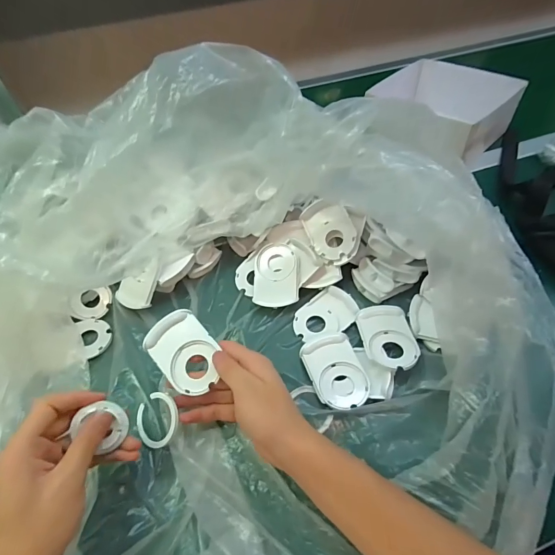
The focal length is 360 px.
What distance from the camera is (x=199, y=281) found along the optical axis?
1.600 ft

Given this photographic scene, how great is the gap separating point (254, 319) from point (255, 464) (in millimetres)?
167

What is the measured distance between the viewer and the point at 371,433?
34.4 cm

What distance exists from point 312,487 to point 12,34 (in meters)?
1.932

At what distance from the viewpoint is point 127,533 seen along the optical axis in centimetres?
30.5

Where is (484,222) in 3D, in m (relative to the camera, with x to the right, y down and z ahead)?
(0.178, -0.047, 0.308)

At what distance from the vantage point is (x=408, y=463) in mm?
324

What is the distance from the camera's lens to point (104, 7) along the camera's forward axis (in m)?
1.697

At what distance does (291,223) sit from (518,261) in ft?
0.860

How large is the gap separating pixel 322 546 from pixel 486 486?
141mm

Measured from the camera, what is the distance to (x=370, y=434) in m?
0.343

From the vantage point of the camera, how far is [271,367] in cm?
33.4

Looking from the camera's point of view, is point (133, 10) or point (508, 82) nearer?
point (508, 82)

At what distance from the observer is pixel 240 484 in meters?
0.331

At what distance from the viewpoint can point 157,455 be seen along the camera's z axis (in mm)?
345

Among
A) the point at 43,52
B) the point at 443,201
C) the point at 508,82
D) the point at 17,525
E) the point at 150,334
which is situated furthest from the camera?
the point at 43,52

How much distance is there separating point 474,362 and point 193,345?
0.846ft

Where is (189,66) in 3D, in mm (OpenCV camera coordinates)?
(-97, -233, 394)

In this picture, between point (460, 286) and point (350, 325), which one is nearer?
point (460, 286)

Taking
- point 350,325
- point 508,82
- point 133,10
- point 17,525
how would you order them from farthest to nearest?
point 133,10, point 508,82, point 350,325, point 17,525

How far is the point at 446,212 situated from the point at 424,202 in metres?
0.020

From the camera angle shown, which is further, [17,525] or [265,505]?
[265,505]

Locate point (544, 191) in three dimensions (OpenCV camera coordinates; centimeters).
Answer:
(36.7, -11.8, 49.1)
